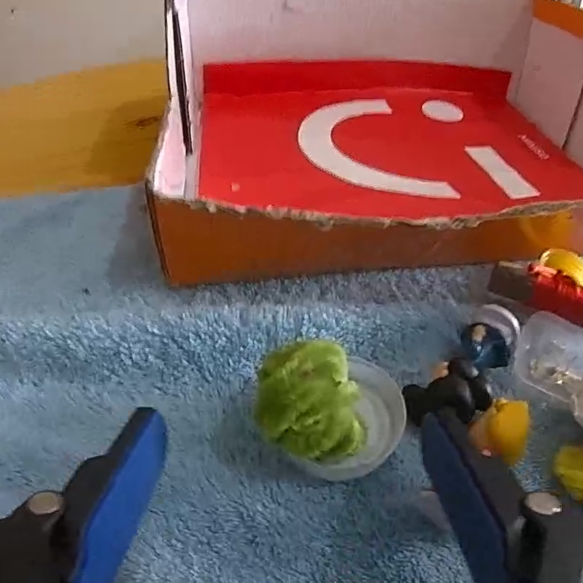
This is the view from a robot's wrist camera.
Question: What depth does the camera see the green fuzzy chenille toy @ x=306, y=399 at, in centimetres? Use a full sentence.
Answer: Along the camera's viewing axis, the green fuzzy chenille toy @ x=306, y=399 is 11.3 cm out.

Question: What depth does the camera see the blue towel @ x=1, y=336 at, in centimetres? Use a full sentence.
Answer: Along the camera's viewing axis, the blue towel @ x=1, y=336 is 15.5 cm out.

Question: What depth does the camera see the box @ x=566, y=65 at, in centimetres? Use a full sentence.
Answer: Along the camera's viewing axis, the box @ x=566, y=65 is 25.9 cm out.

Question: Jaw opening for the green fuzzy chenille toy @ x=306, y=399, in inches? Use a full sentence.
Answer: The width across the green fuzzy chenille toy @ x=306, y=399 works out to 1.1 in.

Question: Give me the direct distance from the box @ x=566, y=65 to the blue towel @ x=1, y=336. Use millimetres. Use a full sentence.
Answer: The estimated distance from the blue towel @ x=1, y=336 to the box @ x=566, y=65 is 391 mm.

